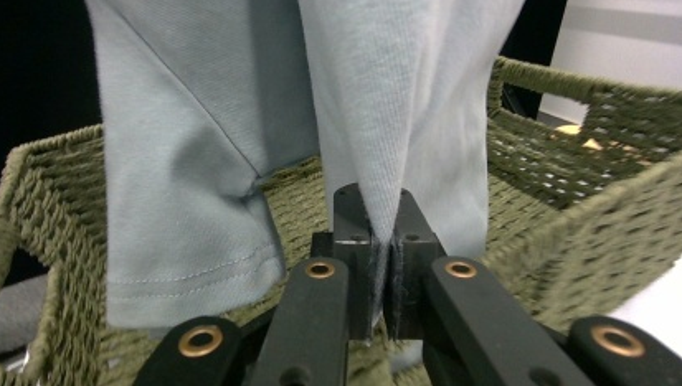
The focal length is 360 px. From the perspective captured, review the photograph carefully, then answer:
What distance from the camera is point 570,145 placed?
27.3 centimetres

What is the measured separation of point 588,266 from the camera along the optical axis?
6.57 inches

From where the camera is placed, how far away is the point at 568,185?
0.279 m

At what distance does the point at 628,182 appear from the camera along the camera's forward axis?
148mm

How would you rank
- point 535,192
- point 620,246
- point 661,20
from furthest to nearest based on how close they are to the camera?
point 661,20 > point 535,192 > point 620,246

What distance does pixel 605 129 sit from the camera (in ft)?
0.814

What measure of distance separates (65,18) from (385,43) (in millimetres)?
940

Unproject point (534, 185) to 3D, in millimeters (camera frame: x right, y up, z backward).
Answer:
(164, 6, -305)

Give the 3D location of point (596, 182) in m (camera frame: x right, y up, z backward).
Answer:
(0.186, 0.008, -0.260)

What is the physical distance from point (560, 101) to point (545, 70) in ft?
4.446

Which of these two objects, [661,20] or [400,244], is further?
[661,20]

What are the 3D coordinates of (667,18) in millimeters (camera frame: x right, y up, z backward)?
(966, 515, -1060)

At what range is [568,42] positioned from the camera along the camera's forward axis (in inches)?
51.92

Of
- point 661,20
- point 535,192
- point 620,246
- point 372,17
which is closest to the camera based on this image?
point 372,17

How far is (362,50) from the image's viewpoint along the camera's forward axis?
7.9 centimetres

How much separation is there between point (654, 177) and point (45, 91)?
1014 mm

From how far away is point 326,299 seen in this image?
0.062 m

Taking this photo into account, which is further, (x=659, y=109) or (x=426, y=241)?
(x=659, y=109)

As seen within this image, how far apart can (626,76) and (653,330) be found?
1335 millimetres

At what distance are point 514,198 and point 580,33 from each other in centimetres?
133.0

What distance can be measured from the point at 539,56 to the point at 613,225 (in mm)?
1308

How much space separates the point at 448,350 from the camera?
0.220ft

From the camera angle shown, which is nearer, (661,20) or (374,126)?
(374,126)
